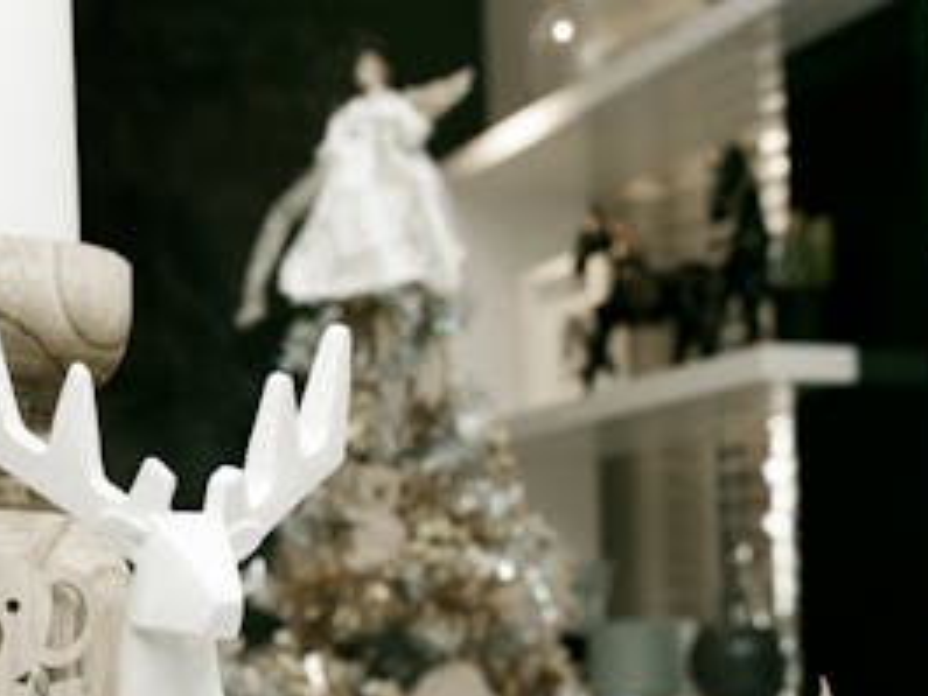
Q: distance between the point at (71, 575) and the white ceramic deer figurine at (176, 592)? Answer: around 6.8 centimeters
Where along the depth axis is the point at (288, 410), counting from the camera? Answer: around 79.1 centimeters
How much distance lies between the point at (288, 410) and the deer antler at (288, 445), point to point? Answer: around 1.1 centimeters
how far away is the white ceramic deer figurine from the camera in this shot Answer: around 74.5 centimeters
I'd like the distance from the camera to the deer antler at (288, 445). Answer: around 79.7 centimeters
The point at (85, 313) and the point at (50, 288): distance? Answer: around 1.5 centimeters
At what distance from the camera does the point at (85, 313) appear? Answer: around 83.0 centimeters
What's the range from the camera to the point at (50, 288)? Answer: around 82.1 centimeters
